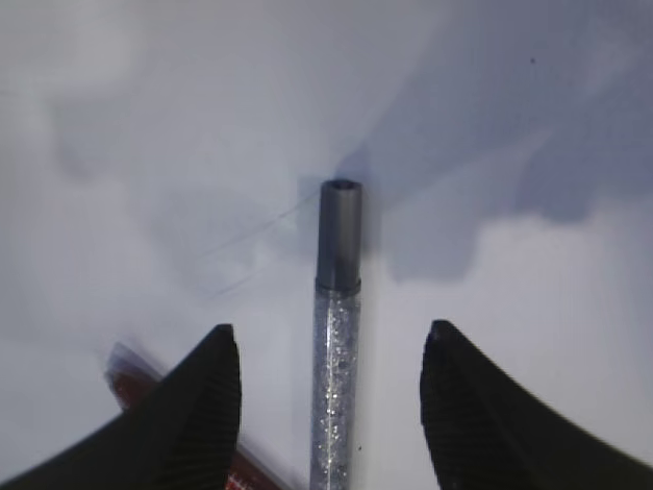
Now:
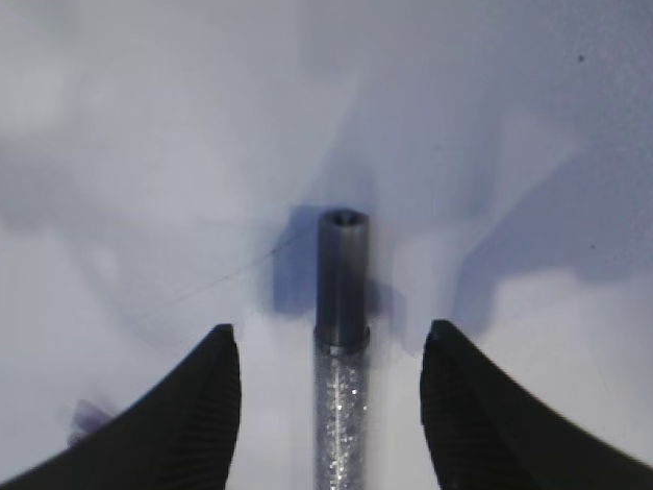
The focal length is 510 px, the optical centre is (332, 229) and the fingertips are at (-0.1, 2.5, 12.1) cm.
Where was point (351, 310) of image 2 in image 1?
[346, 259]
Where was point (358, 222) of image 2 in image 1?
[354, 187]
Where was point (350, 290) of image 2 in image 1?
[345, 242]
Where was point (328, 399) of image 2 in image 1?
[324, 337]
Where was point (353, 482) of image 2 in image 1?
[343, 412]
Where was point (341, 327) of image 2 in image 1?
[337, 273]
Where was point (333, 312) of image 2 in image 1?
[331, 260]
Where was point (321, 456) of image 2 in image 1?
[317, 388]
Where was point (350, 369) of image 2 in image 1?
[343, 310]
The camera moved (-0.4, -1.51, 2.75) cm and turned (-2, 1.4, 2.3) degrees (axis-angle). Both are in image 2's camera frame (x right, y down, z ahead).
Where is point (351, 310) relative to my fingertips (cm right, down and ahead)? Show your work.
Match in image 1: (346, 259)
Lens distortion: small
With the camera's turn undone = (346, 259) rotated by (2, -1.4, -2.3) degrees = (334, 241)
Disparity in y = 241 - 310 = -69 px
Pixels from centre = 241 - 229 = 12 px
Depth = (focal length * move down - pixels from centre * move ahead) / disparity = (510 * (-1.51) - 12 * 2.75) / (-69) = (-770.1 - 33) / (-69) = -803.1 / (-69) = 11.6 cm
Right of the camera = (x - centre x) * depth / focal length = (351 - 332) * 11.6 / 510 = 0.4 cm
Down from the camera = (y - centre y) * depth / focal length = (310 - 229) * 11.6 / 510 = 1.8 cm
From the fingertips = (right, down, depth) - fingertips = (0.4, 1.8, 11.6) - (-0.1, 2.5, 12.1) = (0.5, -0.7, -0.5) cm
Between the fingers? yes
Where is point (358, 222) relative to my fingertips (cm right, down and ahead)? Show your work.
Match in image 1: (354, 187)
Lens distortion: small
With the camera's turn undone = (354, 187) rotated by (2, -1.4, -2.3) degrees = (340, 168)
Disparity in y = 168 - 222 = -54 px
Pixels from centre = 168 - 229 = -61 px
Depth = (focal length * move down - pixels from centre * move ahead) / disparity = (510 * (-1.51) - (-61) * 2.75) / (-54) = (-770.1 - (-167.75)) / (-54) = -602.35 / (-54) = 11.2 cm
Right of the camera = (x - centre x) * depth / focal length = (358 - 332) * 11.2 / 510 = 0.6 cm
Down from the camera = (y - centre y) * depth / focal length = (222 - 229) * 11.2 / 510 = -0.2 cm
From the fingertips = (right, down, depth) - fingertips = (0.6, -0.2, 11.2) - (-0.1, 2.5, 12.1) = (0.7, -2.7, -0.9) cm
Between the fingers? no
